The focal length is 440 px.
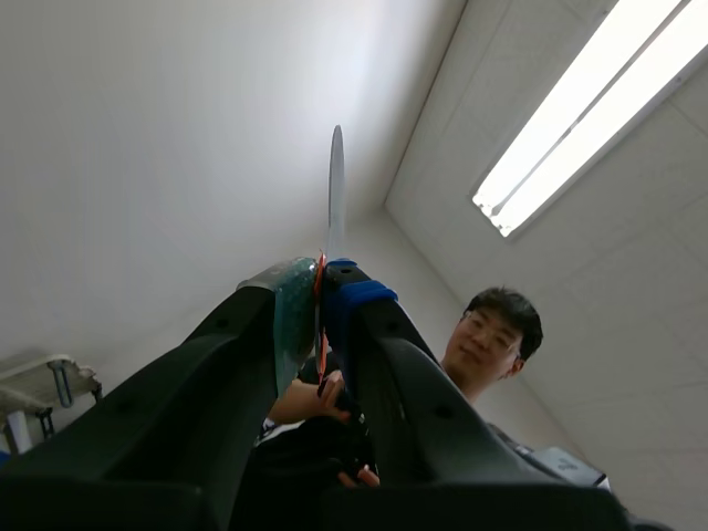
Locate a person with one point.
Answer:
(486, 332)

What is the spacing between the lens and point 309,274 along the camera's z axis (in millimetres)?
118

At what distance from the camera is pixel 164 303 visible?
2001 millimetres

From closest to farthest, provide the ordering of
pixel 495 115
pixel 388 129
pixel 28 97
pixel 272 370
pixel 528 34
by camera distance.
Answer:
pixel 272 370 → pixel 28 97 → pixel 528 34 → pixel 495 115 → pixel 388 129

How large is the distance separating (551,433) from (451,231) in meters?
1.127

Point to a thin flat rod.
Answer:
(334, 183)

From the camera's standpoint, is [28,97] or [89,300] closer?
[28,97]

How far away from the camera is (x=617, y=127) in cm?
123.6

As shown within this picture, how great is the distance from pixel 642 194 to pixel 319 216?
1.385m

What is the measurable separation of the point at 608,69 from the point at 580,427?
5.360 ft

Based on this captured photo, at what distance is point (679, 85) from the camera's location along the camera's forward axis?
1.059m

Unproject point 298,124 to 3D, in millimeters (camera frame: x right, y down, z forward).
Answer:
(-220, -484, 1512)

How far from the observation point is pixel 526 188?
64.22 inches

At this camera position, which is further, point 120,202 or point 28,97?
point 120,202

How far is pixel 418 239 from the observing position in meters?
2.454

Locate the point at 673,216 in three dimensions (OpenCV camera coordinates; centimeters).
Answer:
(89.8, -13.4, 122.9)

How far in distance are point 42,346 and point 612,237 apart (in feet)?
7.039

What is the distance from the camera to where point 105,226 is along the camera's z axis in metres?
1.370

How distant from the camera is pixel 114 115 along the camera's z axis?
1074mm
